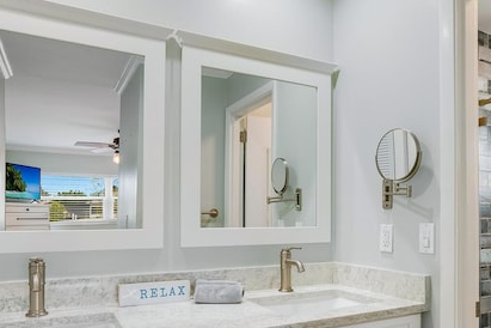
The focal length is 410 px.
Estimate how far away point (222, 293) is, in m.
1.679
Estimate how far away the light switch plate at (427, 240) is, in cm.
164.6
